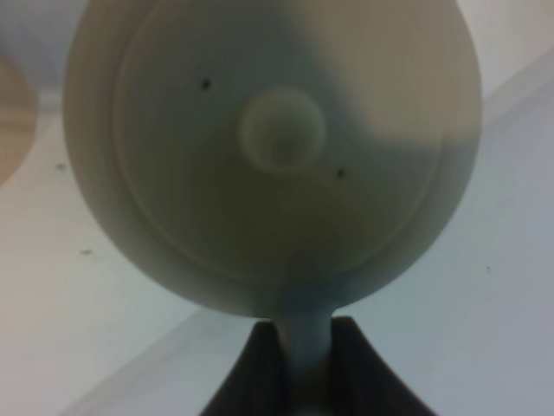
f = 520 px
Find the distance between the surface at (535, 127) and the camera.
15.1 inches.

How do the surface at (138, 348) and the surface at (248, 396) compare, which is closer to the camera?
The surface at (248, 396).

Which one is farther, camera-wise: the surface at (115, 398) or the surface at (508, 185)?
The surface at (115, 398).

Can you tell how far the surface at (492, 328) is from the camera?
17.2 inches.

